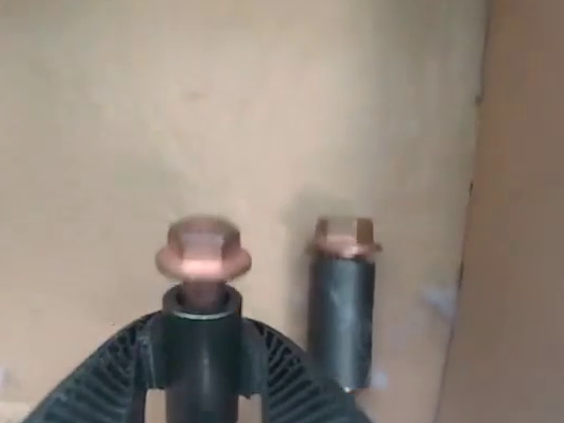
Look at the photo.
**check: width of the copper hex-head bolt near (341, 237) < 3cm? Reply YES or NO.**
YES

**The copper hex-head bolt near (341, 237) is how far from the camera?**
~14.2cm

